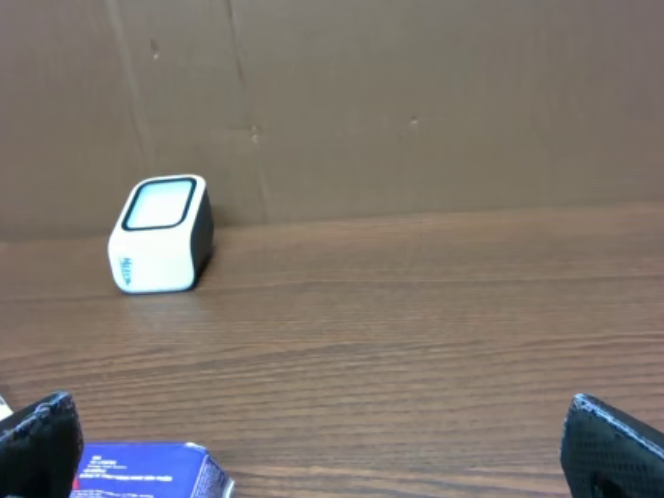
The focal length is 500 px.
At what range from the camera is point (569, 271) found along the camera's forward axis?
18.30 inches

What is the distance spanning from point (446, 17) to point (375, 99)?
111 mm

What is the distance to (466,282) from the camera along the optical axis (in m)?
0.468

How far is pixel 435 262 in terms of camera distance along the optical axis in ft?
1.675

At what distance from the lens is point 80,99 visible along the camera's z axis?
0.607 metres

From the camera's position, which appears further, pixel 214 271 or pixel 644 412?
pixel 214 271

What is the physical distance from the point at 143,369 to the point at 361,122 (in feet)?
1.171

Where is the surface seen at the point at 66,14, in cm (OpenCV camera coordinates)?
(-31.0, -27.4, 56.4)

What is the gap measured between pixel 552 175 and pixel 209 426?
1.525 ft

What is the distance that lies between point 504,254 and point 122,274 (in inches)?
15.39

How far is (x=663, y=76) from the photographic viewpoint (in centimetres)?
52.3

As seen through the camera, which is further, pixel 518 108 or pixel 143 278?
pixel 518 108

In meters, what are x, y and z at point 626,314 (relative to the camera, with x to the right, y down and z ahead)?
(0.233, 0.052, 0.400)

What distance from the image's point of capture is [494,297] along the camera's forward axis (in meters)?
0.442

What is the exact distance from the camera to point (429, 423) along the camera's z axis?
32.3 centimetres

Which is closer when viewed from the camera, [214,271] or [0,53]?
[214,271]

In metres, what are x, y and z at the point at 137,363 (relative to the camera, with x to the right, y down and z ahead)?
(-0.163, 0.096, 0.414)

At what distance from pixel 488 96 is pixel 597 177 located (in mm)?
160

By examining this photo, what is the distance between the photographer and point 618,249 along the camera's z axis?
0.492 metres

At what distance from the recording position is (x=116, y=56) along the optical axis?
57.8 cm

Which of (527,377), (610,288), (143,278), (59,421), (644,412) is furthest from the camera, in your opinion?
(143,278)

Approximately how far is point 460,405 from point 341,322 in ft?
0.432

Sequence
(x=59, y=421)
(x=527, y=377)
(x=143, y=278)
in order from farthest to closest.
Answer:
(x=143, y=278)
(x=527, y=377)
(x=59, y=421)
